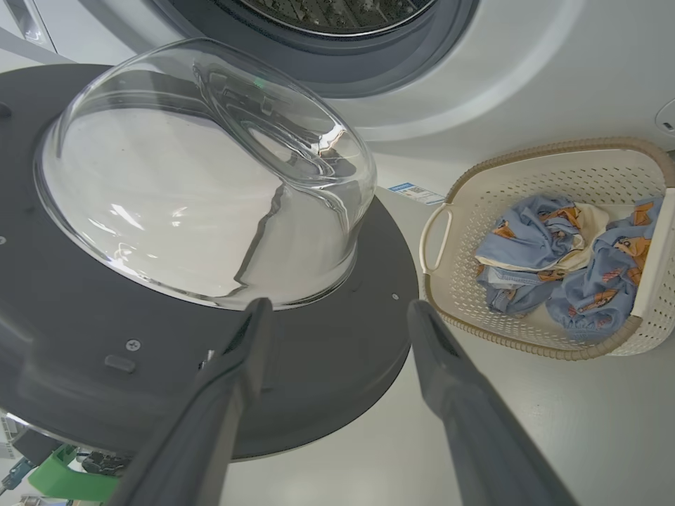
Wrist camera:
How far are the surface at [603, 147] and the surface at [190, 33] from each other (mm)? 462 millimeters
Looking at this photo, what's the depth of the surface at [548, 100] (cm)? 35.7 centimeters
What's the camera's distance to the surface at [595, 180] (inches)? 16.6 inches
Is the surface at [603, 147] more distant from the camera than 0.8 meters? no
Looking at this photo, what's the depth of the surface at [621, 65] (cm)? 29.4 centimeters
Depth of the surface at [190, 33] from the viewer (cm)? 38.3 centimeters
